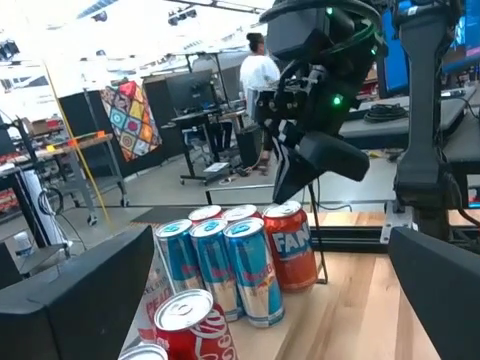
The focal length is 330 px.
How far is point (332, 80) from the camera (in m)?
0.331
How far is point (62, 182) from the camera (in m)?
4.420
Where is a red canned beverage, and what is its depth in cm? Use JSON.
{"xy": [285, 216], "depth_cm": 43.7}
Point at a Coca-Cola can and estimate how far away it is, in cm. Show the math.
Position in the image: (194, 335)
Opposite edges: (155, 324), (227, 324)
Size in the image = 227 - 155 = 72 px
Physical size ≈ 6.2 cm
Depth = focal length · physical size / size in the image = 330 · 6.2 / 72 = 28.4 cm
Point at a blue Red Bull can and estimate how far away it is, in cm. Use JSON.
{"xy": [207, 236], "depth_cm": 40.6}
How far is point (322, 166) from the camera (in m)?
0.291
